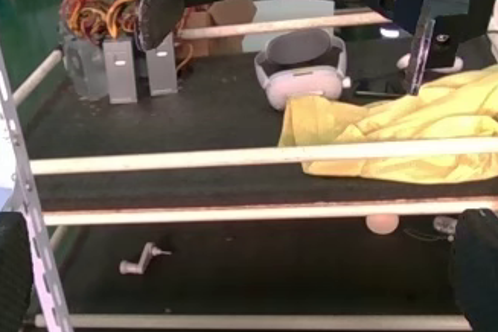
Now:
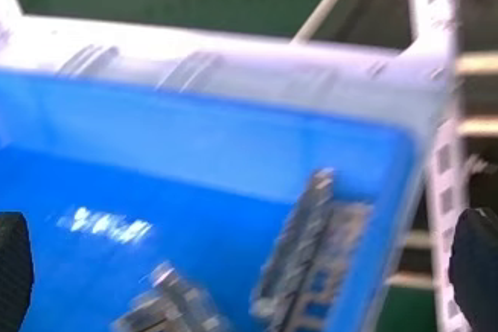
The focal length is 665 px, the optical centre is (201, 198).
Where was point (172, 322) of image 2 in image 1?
out of view
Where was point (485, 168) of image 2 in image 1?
[162, 251]
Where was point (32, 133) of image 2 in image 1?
out of view
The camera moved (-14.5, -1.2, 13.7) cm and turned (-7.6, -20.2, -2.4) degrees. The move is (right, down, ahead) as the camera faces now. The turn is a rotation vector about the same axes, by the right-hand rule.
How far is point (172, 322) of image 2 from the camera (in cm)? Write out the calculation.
In image 1: out of view, so can't triangulate
Estimated depth ~ 37.5 cm
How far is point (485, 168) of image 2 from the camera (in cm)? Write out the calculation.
In image 1: (162, 251)
Lens distortion: small
With the camera's turn undone = (162, 251) rotated by (7.6, 20.2, 2.4) degrees = (402, 165)
Parallax in x = 402 - 485 = -83 px
Pixels from centre = 402 - 201 = 201 px
Depth = (focal length * move right - pixels from centre * move ahead) / parallax = (665 * (-14.5) - 201 * 13.7) / (-83) = (-9642.5 - 2753.7) / (-83) = -12396.2 / (-83) = 149.4 cm
